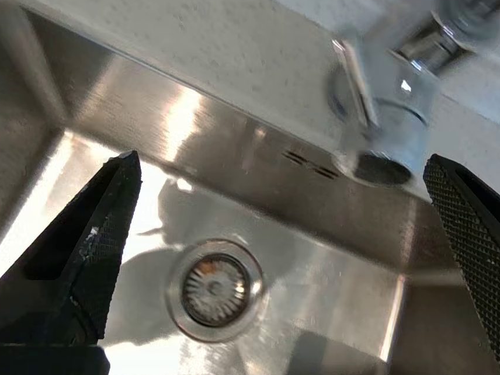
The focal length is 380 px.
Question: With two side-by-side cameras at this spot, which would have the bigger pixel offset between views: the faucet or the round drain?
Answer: The faucet.

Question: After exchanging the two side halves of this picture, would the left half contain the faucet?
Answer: Yes.

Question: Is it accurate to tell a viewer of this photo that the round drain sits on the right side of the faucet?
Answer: No.

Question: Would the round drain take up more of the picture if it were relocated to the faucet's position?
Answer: Yes.

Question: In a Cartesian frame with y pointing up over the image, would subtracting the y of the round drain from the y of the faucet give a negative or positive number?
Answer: Positive.

